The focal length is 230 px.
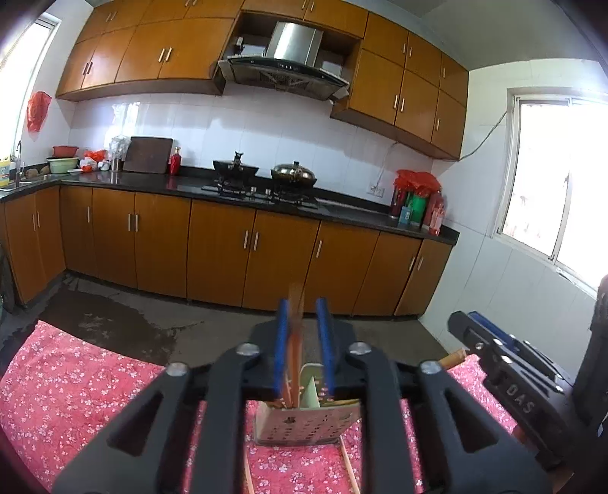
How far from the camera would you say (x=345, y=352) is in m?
0.075

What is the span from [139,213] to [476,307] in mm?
2343

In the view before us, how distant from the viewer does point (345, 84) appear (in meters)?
1.203

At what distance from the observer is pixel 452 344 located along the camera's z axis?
1454 millimetres

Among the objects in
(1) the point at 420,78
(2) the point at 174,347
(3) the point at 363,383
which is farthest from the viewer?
(1) the point at 420,78

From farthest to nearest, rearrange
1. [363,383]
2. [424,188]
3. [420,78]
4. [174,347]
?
1. [424,188]
2. [420,78]
3. [174,347]
4. [363,383]

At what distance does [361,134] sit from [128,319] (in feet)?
7.266

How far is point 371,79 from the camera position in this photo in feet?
4.193

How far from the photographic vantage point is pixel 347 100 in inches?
52.89

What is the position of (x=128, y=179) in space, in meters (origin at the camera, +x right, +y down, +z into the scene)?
(-1.165, -0.454, 1.190)

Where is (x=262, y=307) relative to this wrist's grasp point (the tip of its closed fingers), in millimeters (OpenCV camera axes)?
(-267, 363, 1387)

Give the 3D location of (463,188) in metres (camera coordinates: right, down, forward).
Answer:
(1.353, -0.499, 1.582)

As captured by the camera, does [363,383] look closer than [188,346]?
Yes

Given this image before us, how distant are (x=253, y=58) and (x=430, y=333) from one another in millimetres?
2443

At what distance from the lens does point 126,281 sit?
1.262m

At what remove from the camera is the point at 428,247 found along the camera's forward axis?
5.203ft

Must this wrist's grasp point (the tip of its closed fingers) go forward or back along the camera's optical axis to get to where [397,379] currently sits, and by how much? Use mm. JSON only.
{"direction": "back", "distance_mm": 71}

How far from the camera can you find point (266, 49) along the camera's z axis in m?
1.222

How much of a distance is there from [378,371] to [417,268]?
1.782 metres

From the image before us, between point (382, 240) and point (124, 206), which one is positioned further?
point (382, 240)

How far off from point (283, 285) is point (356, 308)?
1.934ft

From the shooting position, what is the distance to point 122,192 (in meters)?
1.069

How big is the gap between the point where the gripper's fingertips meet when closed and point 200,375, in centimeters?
7.5

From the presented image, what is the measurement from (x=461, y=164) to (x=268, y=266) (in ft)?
5.913

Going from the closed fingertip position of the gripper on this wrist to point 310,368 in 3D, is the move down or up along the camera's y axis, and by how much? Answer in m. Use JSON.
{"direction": "down", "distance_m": 0.114}

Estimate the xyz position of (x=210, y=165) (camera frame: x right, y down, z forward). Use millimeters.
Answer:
(-719, -642, 1648)
